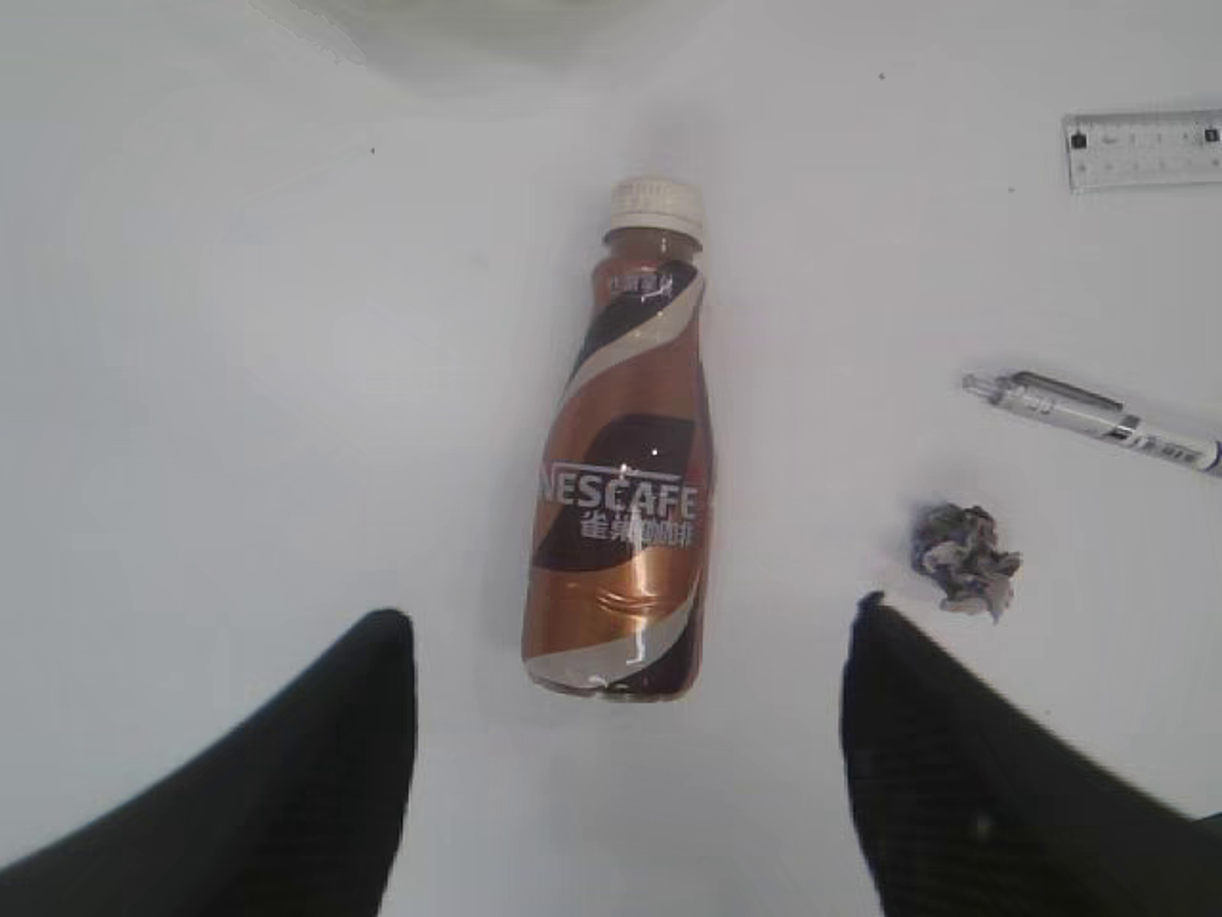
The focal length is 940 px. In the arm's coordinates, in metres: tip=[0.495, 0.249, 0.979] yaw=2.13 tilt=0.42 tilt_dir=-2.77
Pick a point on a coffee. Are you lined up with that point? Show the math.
Coffee: at (627, 478)
Going straight down, the gripper lands at: (577, 556)
Gap right in the image ≈ 0.014 m
Gap up in the image ≈ 0.023 m
Image right, in the arm's axes = (cos(yaw), sin(yaw)) = (cos(2.13), sin(2.13)) = (-0.531, 0.848)
Image up, in the arm's axes = (-sin(yaw), cos(yaw)) = (-0.848, -0.531)
Move = gap right · image right + gap up · image up = 0.014 · (-0.531, 0.848) + 0.023 · (-0.848, -0.531) = (-0.027, 0.000) m
Goal = tip + move = (0.495, 0.249) + (-0.027, 0.000) = (0.468, 0.249) m
Distance to move = √((-0.027)² + 0.000²) = 0.027 m
Lined up (within 0.02 m)? 0.027 ≥ 0.02, so no
